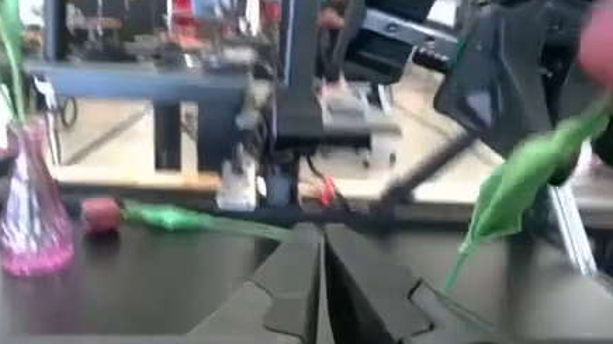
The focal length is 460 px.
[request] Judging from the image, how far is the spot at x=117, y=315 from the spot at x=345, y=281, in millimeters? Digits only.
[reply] 364
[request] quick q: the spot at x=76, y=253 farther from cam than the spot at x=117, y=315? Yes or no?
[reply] yes
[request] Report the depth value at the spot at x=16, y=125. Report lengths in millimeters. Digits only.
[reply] 402
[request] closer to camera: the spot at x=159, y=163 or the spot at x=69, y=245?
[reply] spot at x=69, y=245
